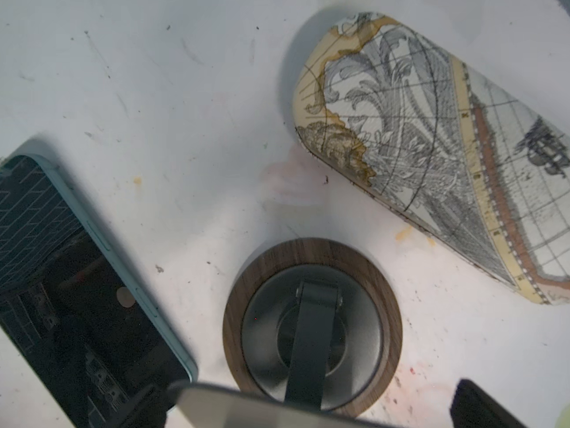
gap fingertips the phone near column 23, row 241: 16.9 cm
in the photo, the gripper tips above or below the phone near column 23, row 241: below
